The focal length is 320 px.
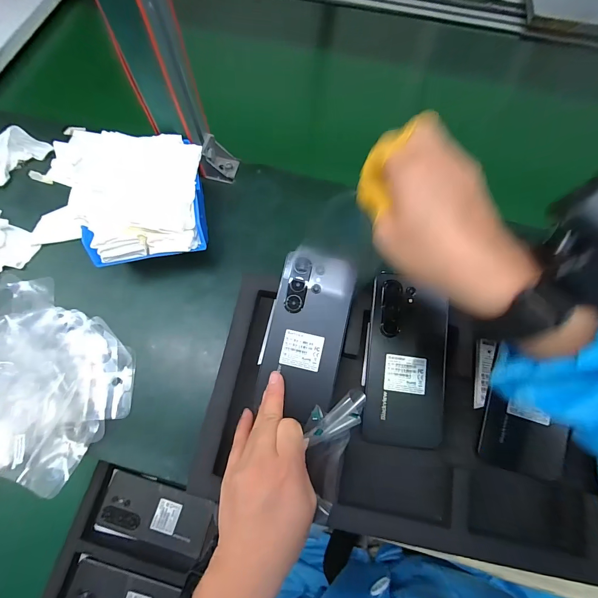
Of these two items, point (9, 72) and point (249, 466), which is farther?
point (9, 72)

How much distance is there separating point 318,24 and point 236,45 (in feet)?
1.035

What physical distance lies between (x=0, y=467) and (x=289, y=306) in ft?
1.044

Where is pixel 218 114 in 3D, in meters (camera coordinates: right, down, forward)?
(-0.322, -0.739, 1.267)

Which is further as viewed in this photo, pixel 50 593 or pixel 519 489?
pixel 50 593

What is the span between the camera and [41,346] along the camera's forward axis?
1.087 feet

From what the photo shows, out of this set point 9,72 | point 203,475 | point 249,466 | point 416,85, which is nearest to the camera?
point 249,466

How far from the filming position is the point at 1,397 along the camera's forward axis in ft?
1.028

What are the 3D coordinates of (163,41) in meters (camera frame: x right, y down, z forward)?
(-0.123, -0.233, 0.287)

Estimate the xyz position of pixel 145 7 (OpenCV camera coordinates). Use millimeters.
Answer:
(-124, -235, 256)

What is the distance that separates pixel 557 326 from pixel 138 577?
61.6 cm

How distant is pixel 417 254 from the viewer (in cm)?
19.4

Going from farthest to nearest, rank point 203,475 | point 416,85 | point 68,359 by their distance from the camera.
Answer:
point 416,85
point 68,359
point 203,475

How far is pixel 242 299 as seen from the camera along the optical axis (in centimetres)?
34.0

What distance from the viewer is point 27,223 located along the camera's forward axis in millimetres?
405

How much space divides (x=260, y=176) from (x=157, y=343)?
0.837 ft

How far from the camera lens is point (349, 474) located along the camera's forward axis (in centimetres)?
29.1

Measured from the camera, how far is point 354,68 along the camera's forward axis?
134.4 centimetres

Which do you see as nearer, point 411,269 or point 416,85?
point 411,269

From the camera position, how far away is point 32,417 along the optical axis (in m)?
0.313

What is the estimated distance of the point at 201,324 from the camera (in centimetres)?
36.4

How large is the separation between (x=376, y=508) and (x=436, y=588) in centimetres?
7.2

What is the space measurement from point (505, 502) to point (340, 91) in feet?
5.064
